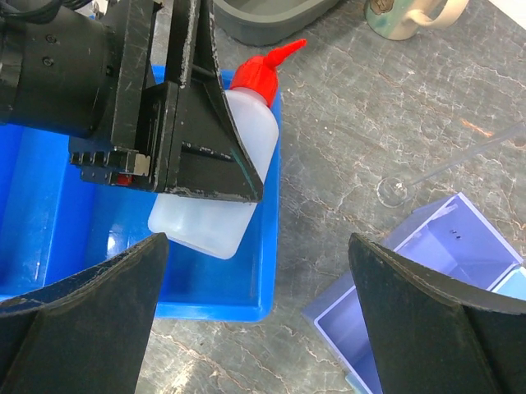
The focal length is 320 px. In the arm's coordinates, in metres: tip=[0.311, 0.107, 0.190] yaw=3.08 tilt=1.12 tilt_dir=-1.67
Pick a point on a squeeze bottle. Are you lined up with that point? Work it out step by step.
Squeeze bottle: at (209, 226)
Where the gripper would land, going straight down: (244, 263)
Error right in the picture: about -0.027 m
Error up in the picture: about 0.016 m
Picture right, in the arm's axes = (cos(yaw), sin(yaw)) = (cos(3.08), sin(3.08)) = (-0.998, 0.062)
Picture up, in the arm's axes = (-sin(yaw), cos(yaw)) = (-0.062, -0.998)
Move = error right * picture right + error up * picture up = -0.027 * (-0.998, 0.062) + 0.016 * (-0.062, -0.998) = (0.026, -0.018) m
Goal = tip + move = (0.311, 0.107) + (0.026, -0.018) = (0.337, 0.089) m
Length of the move = sqrt(0.026^2 + (-0.018)^2) = 0.032 m
Lined up (within 0.02 m)? 0.032 >= 0.02, so no
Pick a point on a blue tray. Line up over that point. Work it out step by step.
Blue tray: at (64, 223)
Where the gripper would land, going straight down: (244, 263)
Error right in the picture: about -0.152 m
Error up in the picture: about 0.030 m
Picture right, in the arm's axes = (cos(yaw), sin(yaw)) = (cos(3.08), sin(3.08)) = (-0.998, 0.062)
Picture up, in the arm's axes = (-sin(yaw), cos(yaw)) = (-0.062, -0.998)
Move = error right * picture right + error up * picture up = -0.152 * (-0.998, 0.062) + 0.030 * (-0.062, -0.998) = (0.150, -0.039) m
Goal = tip + move = (0.311, 0.107) + (0.150, -0.039) = (0.461, 0.068) m
Length of the move = sqrt(0.150^2 + (-0.039)^2) = 0.155 m
Lined up before moving (within 0.02 m)? 0.155 >= 0.02, so no
